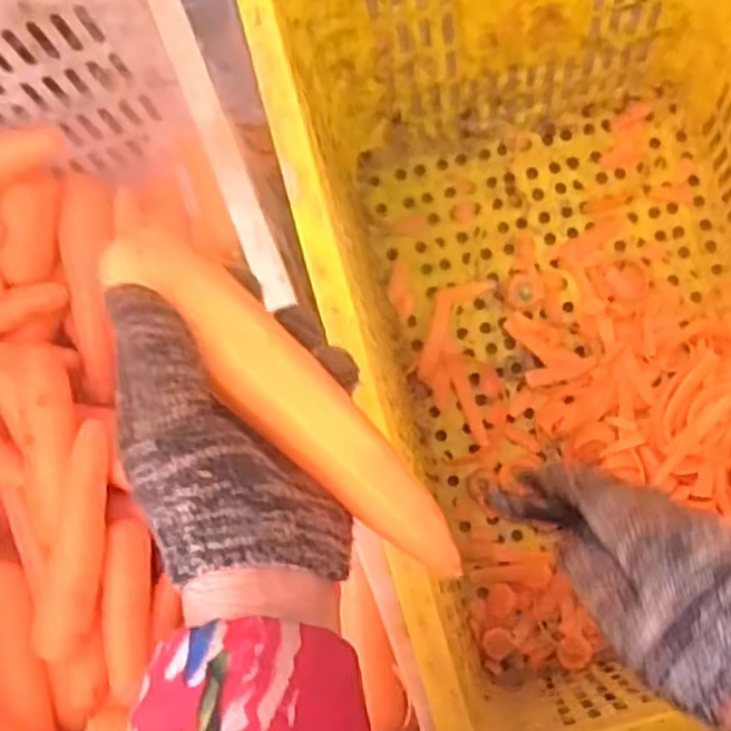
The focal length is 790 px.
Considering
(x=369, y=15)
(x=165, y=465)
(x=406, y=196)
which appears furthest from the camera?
(x=406, y=196)

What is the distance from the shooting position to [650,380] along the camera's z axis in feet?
2.327

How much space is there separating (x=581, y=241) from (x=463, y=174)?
0.403 ft

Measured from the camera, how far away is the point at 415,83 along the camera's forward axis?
2.350ft

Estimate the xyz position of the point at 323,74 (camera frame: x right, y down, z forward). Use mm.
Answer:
(-18, -200, 670)

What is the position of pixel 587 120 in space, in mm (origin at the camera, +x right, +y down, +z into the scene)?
(214, -217, 782)

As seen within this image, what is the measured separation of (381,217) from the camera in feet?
2.592

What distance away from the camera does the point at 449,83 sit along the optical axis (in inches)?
28.16

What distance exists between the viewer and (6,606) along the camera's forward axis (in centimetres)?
62.2

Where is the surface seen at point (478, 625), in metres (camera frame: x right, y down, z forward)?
(0.100, 0.230, 0.668)

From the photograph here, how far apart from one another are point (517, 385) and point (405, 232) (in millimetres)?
173

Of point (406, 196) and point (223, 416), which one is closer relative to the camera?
point (223, 416)

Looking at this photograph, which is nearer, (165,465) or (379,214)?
(165,465)

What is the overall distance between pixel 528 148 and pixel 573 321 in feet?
0.547

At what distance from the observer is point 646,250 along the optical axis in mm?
740

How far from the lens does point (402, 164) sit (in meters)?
0.798

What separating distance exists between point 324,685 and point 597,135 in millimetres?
647

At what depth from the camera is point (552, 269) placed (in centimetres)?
75.2

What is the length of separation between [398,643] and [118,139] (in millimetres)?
442

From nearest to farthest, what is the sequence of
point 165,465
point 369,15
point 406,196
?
point 165,465 < point 369,15 < point 406,196

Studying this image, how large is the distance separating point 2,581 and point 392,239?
0.429 m

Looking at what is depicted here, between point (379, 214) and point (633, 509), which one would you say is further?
point (379, 214)

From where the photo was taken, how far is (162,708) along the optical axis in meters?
0.268
